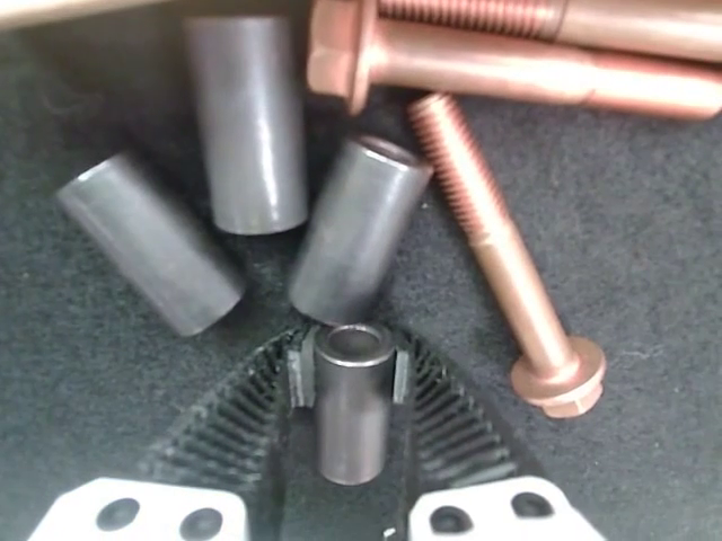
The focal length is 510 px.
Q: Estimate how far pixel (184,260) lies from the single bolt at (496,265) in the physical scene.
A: approx. 7 cm
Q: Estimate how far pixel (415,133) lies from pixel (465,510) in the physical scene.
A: approx. 8 cm
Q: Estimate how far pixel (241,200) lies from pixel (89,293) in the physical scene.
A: approx. 6 cm
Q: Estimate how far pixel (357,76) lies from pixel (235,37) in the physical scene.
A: approx. 2 cm
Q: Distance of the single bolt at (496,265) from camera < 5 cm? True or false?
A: false
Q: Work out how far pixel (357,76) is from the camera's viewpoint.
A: approx. 10 cm
